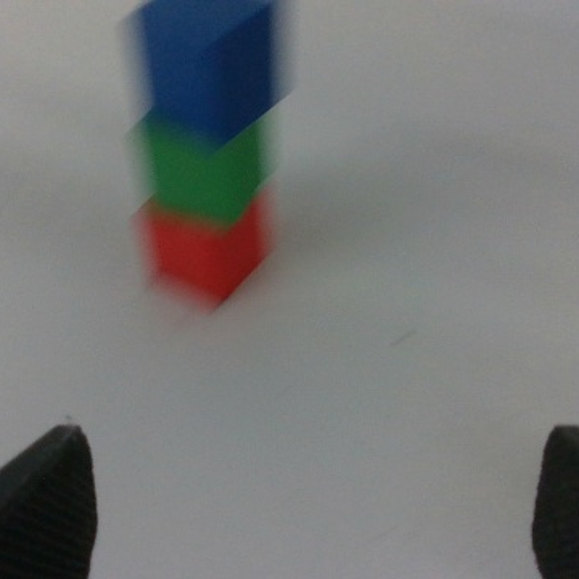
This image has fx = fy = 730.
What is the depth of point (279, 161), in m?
0.493
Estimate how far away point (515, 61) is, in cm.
56.0
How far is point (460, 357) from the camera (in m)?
0.377
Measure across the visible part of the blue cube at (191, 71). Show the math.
True size: about 6.2 cm
Edge pixels: (146, 74), (274, 67)
Size in the image = sqrt((274 - 146)^2 + (74 - 67)^2) = 128 px
